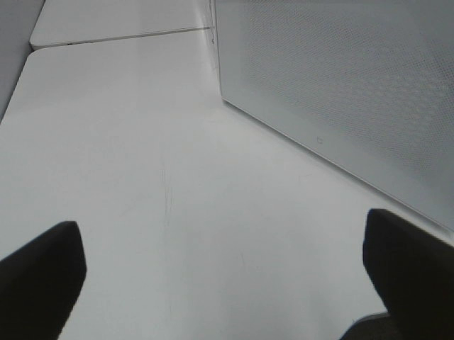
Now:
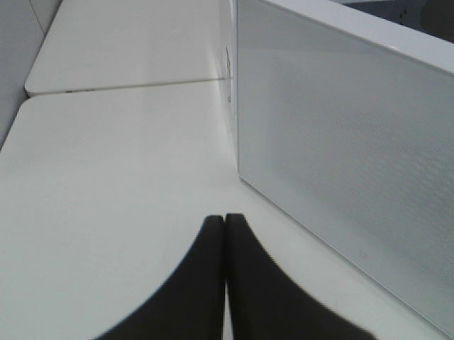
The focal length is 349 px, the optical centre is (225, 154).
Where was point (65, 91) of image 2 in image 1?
[67, 44]
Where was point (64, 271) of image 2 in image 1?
[77, 175]
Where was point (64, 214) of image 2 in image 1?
[74, 135]
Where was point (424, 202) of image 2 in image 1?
[354, 73]
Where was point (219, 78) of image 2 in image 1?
[204, 28]
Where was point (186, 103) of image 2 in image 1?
[175, 48]
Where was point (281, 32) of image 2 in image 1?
out of view
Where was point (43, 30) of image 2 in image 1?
out of view
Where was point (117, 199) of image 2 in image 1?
[118, 123]
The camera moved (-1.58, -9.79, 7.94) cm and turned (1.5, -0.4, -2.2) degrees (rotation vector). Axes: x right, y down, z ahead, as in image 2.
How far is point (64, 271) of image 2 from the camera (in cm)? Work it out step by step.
Match in image 1: (77, 175)
Lens distortion: small
Without the rotation = (77, 175) rotated by (-1.5, 0.4, 2.2) degrees = (79, 178)
Disparity in y = 178 - 271 = -93 px
Pixels from centre = 178 - 154 = 24 px
Depth = (focal length * move down - pixels from centre * move ahead) / disparity = (349 * (-9.79) - 24 * 7.94) / (-93) = (-3416.71 - 190.56) / (-93) = -3607.27 / (-93) = 38.8 cm
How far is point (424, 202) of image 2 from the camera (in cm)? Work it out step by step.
Match in image 1: (354, 73)
Lens distortion: small
Without the rotation = (354, 73) rotated by (-1.5, 0.4, 2.2) degrees = (359, 87)
Disparity in y = 87 - 202 = -115 px
Pixels from centre = 87 - 154 = -67 px
Depth = (focal length * move down - pixels from centre * move ahead) / disparity = (349 * (-9.79) - (-67) * 7.94) / (-115) = (-3416.71 - (-531.98)) / (-115) = -2884.73 / (-115) = 25.1 cm
